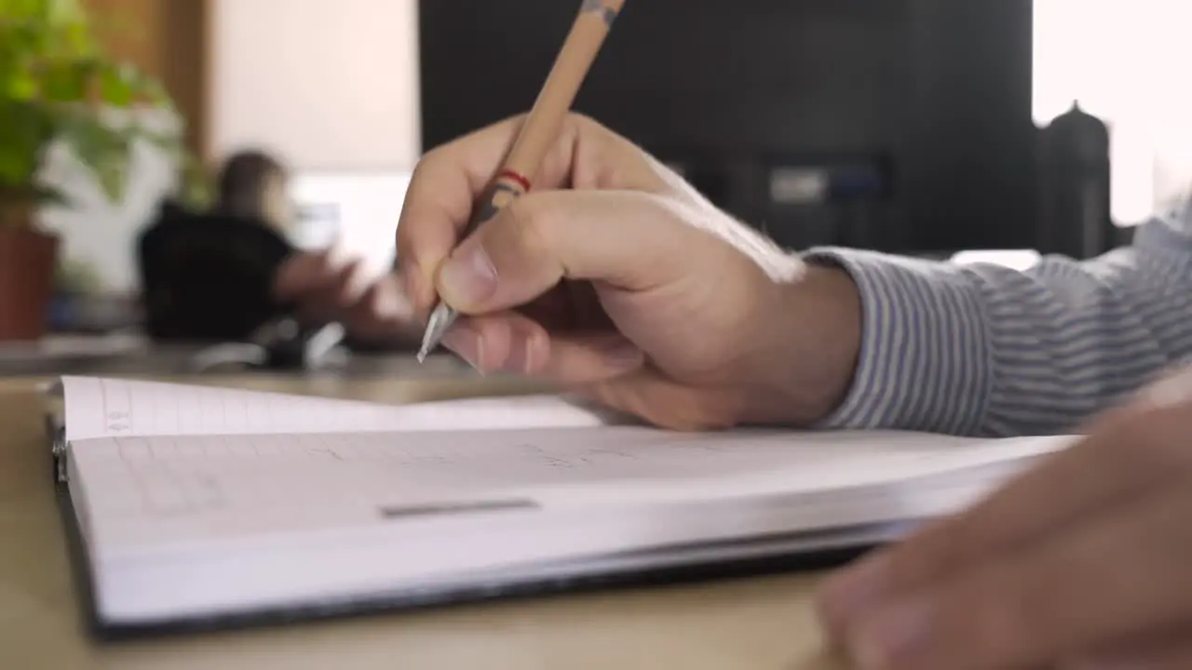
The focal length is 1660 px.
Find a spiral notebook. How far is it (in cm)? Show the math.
Position in the image: (460, 499)
Endpoints: (67, 505), (1068, 441)
Apparent size = √((1068 − 67)² + (505 − 441)²) = 1003 px
True size ≈ 23.0 cm
Depth = focal length × true size ÷ apparent size = 1660 × 23.0 ÷ 1003 = 38.1 cm
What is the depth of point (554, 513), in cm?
35.9
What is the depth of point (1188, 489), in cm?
28.3
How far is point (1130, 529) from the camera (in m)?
0.28
